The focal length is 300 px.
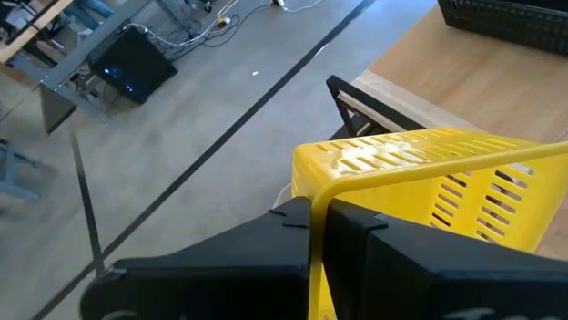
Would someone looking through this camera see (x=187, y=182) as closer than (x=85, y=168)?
Yes

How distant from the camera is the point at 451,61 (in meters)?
0.33

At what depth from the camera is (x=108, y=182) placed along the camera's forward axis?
228.9 centimetres

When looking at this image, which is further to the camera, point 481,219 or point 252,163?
point 252,163

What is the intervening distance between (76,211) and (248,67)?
5.733 feet

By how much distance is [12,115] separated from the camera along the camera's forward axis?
3.94m

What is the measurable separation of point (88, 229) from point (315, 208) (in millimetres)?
2481

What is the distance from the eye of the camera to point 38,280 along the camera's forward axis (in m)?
2.01

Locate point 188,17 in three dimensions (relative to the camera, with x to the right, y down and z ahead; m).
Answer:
(-1.027, -1.533, 3.193)

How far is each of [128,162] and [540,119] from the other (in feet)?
8.26

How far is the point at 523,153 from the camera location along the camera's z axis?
0.368 ft

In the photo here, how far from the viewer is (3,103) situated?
401.4cm

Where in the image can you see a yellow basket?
(430, 180)

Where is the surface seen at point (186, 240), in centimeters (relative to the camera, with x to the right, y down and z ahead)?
(-54.7, 44.8, 164.1)

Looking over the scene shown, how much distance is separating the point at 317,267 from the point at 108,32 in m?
3.16

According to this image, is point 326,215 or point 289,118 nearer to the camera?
point 326,215

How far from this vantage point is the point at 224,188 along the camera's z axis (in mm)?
1742

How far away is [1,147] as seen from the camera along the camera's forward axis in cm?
298.9
